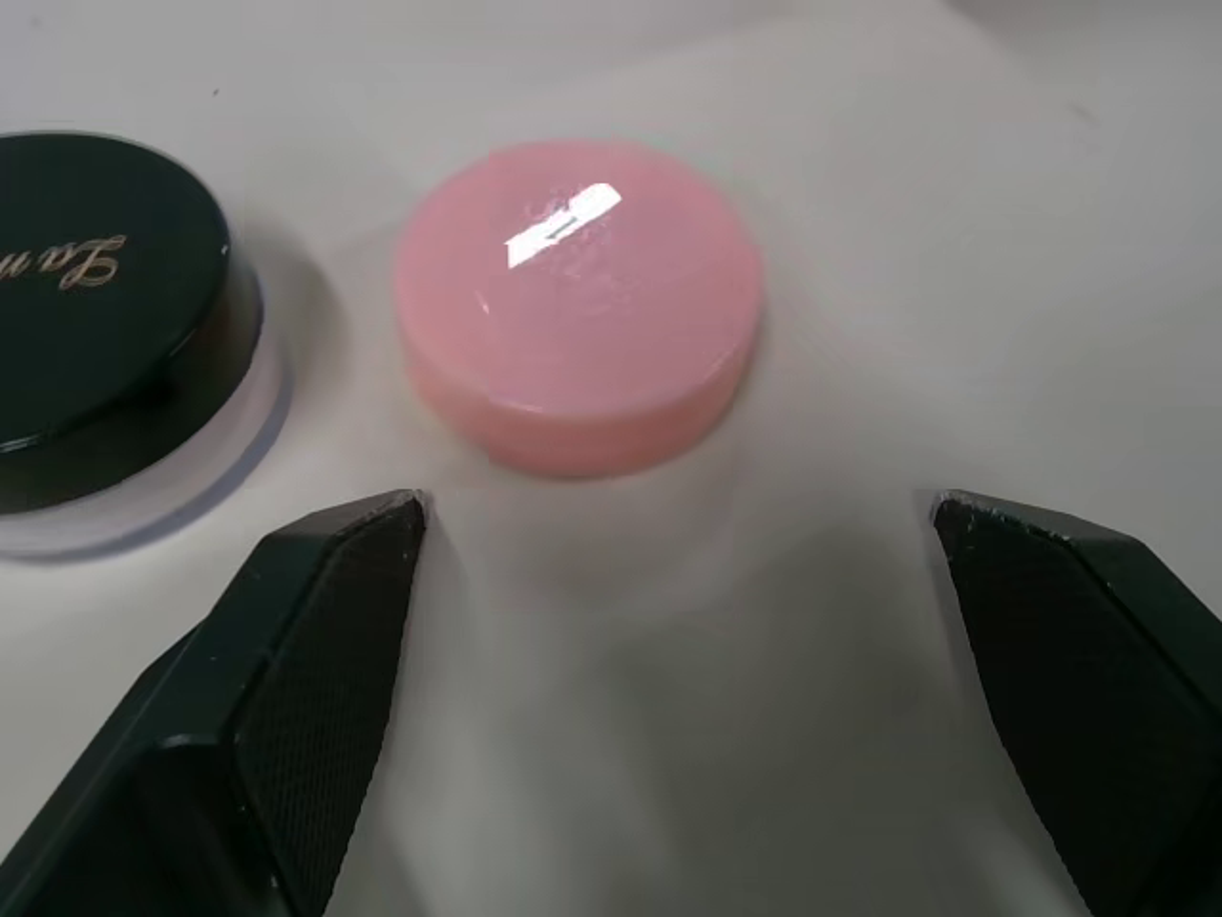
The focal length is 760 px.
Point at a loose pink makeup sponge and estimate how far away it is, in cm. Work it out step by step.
Location: (577, 304)
Edges: (398, 309), (758, 309)
Size in pixels = 758 − 398 = 360 px
Actual size ≈ 4.9 cm
Depth = focal length × actual size ÷ size in pixels = 760 × 4.9 ÷ 360 = 10.3 cm
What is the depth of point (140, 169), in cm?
9.8
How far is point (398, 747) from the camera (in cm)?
8.8
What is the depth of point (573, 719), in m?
0.09
